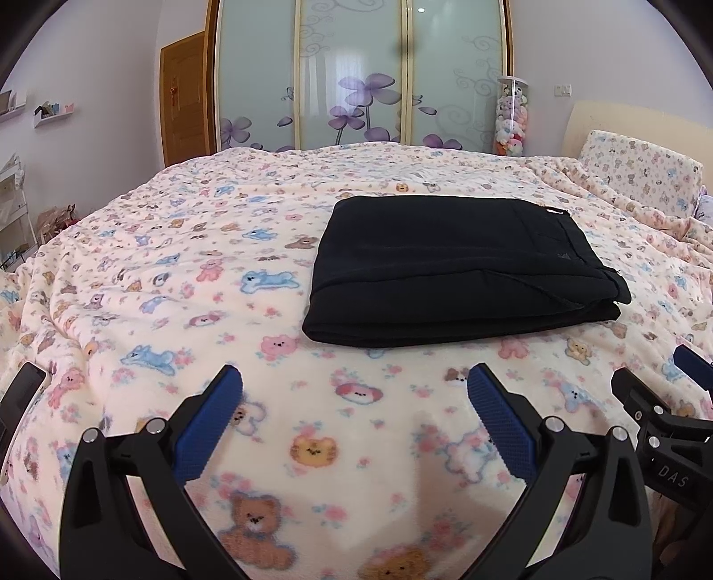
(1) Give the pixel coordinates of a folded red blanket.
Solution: I can't spot any folded red blanket.
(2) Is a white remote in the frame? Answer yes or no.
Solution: No.
